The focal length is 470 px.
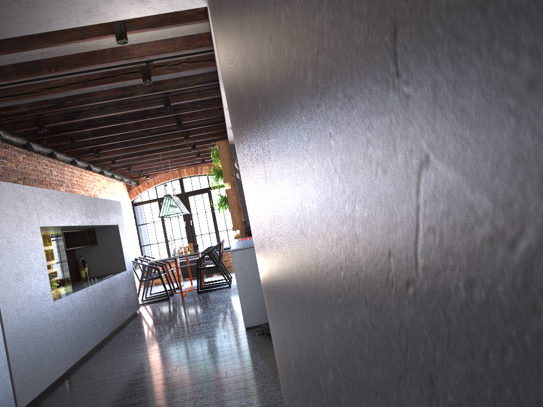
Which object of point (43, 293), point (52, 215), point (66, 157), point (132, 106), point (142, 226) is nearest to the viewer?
point (43, 293)

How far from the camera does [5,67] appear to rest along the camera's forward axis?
12.6ft

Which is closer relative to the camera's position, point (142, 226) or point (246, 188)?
point (246, 188)

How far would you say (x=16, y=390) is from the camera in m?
3.48

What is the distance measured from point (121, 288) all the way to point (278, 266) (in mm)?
6399

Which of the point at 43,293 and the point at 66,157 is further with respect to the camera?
the point at 66,157

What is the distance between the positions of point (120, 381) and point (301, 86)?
412 cm

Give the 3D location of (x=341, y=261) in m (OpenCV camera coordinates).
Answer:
(0.04, 0.03, 0.25)

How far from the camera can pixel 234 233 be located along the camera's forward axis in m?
48.3

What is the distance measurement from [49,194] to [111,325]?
2038 mm

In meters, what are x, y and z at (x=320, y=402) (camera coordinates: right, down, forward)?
(0.05, 0.21, 0.51)

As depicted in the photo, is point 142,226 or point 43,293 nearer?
point 43,293

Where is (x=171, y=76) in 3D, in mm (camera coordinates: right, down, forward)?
(-1040, -1354, 4895)

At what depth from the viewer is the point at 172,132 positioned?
6989mm

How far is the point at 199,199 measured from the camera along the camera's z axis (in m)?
48.0

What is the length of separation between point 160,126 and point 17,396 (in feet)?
12.9

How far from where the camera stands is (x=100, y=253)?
7207 mm

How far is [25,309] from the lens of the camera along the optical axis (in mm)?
3842

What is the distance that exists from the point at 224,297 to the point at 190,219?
430cm

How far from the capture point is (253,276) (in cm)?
491

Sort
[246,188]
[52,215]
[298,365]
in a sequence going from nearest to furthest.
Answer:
[298,365] → [246,188] → [52,215]

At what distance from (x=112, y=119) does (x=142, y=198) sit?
625 centimetres

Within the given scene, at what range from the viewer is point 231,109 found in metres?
2.01
